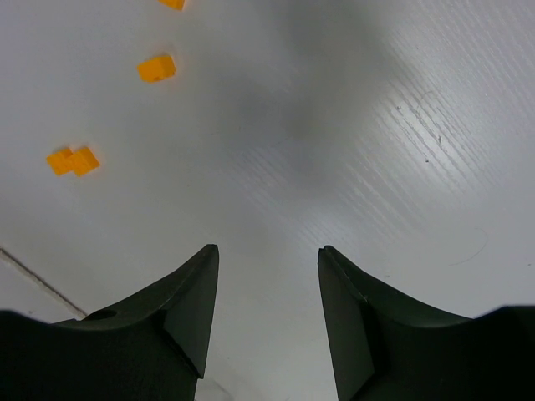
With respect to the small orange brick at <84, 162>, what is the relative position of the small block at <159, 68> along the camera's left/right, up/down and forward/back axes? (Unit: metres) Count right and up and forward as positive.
(+0.070, +0.049, -0.045)
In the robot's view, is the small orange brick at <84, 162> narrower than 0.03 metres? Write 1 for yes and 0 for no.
1
